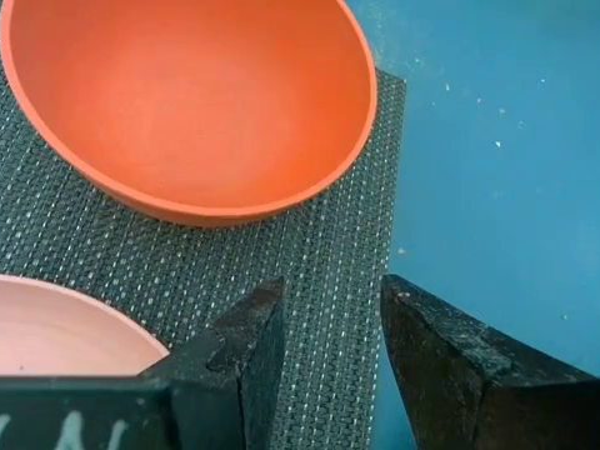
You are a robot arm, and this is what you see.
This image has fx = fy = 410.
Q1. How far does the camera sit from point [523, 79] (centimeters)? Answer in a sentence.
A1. Along the camera's viewing axis, point [523, 79] is 34.3 cm out.

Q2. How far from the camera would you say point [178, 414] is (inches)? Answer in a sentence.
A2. Point [178, 414] has a depth from the camera of 1.4 in.

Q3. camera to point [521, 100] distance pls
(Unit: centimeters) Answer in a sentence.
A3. In this image, the depth of point [521, 100] is roughly 33.2 cm.

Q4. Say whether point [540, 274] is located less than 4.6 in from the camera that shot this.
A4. no

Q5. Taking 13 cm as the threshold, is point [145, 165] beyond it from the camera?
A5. yes

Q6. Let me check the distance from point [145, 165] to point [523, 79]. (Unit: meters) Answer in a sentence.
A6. The segment joining point [145, 165] and point [523, 79] has a length of 0.316 m.

